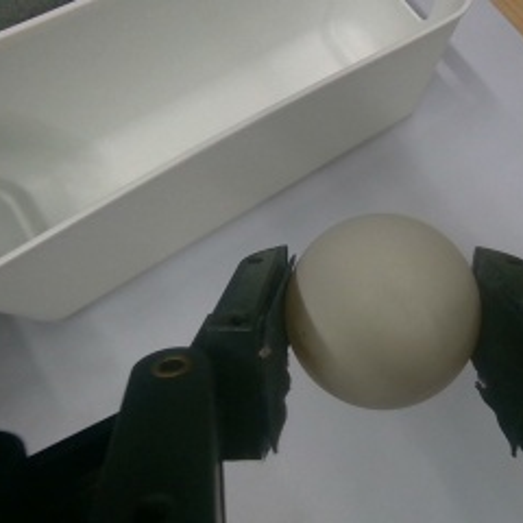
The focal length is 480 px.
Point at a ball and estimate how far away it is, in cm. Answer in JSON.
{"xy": [382, 303], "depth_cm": 8.8}
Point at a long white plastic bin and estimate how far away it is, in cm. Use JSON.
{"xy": [144, 112], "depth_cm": 28.8}
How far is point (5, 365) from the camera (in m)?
0.25
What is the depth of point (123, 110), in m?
0.28
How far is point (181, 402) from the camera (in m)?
0.06
